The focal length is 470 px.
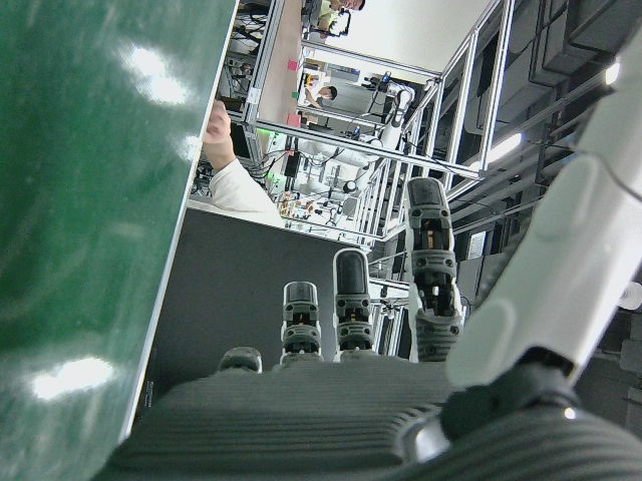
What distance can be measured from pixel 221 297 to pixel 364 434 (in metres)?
0.52

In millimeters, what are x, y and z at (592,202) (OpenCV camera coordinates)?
(39, -6, 67)

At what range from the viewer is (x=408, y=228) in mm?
191

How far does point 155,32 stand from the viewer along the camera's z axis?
0.451 feet

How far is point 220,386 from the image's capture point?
0.09 meters

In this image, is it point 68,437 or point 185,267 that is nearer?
point 68,437

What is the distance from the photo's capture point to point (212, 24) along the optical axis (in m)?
0.20

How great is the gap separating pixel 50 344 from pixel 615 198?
12.7cm

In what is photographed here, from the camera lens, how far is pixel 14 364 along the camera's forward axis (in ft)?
0.34

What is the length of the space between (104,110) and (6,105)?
3.9cm

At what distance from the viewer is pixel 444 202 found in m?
0.19

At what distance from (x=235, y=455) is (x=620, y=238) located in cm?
6.7

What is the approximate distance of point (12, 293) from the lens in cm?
9.5

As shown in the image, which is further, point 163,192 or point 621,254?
point 163,192

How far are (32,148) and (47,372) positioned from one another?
63mm

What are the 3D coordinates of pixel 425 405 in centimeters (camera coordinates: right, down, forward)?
(1.9, 3.0, 8.6)

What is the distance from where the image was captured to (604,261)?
67 millimetres

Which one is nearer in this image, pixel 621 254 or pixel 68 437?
pixel 621 254

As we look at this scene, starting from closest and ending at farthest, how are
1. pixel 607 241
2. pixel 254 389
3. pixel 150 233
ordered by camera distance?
pixel 607 241
pixel 254 389
pixel 150 233

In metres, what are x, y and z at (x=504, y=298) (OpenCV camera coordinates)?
(0.028, 0.008, 0.073)

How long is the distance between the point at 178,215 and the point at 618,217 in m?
0.19

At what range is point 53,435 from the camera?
13.4cm

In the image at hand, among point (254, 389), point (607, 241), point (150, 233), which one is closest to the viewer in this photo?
point (607, 241)
